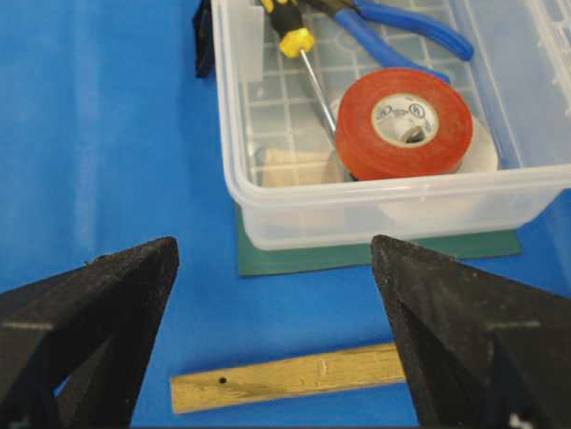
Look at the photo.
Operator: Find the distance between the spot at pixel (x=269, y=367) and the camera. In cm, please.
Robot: Roughly 29.7 cm
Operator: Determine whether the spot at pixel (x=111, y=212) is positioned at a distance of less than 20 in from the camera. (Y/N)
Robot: Y
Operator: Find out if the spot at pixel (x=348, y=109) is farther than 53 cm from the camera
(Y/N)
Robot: N
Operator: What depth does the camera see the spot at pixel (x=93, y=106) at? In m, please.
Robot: Roughly 0.392 m
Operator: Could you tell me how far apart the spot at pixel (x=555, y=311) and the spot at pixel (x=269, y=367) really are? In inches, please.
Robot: Roughly 8.6 in
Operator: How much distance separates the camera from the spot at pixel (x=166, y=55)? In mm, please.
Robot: Roughly 413 mm
